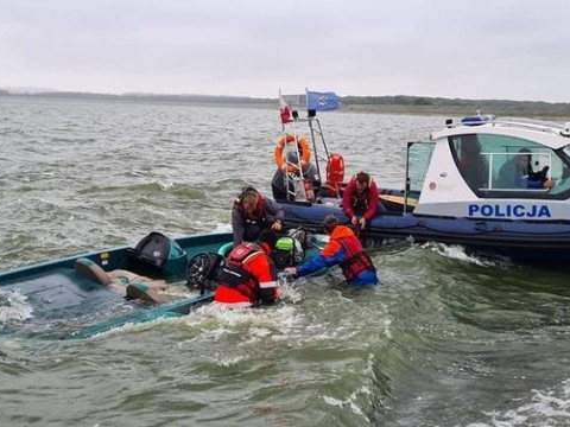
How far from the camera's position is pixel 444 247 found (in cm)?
1106

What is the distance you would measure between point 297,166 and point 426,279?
156 inches

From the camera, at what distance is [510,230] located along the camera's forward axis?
10.6 metres

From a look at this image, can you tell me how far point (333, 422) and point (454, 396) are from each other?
119 centimetres

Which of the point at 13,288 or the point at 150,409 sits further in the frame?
the point at 13,288

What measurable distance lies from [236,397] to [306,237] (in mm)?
4709

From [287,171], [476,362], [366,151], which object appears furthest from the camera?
[366,151]

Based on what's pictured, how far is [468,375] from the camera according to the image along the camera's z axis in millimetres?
6565

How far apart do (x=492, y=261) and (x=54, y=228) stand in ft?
26.3

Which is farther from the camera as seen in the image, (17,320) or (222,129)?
(222,129)

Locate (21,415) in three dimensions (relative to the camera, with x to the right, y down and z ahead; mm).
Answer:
(-2023, 1559, 5574)

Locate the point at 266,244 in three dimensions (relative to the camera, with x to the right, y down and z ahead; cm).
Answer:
(-22, 37, 876)

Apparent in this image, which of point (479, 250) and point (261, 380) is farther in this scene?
point (479, 250)

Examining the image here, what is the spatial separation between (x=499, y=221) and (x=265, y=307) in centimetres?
447

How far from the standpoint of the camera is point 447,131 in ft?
36.9

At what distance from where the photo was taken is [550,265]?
10687mm

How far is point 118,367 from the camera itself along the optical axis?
21.5ft

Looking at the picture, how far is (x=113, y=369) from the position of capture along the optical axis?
21.3 feet

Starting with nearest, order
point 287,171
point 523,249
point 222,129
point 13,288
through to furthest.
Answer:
point 13,288 → point 523,249 → point 287,171 → point 222,129

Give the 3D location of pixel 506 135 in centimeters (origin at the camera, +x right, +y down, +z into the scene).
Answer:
(318, -112, 1077)

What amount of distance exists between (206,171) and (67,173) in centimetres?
495

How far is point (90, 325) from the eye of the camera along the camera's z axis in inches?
294

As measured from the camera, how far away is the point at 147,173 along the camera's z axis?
2326 centimetres
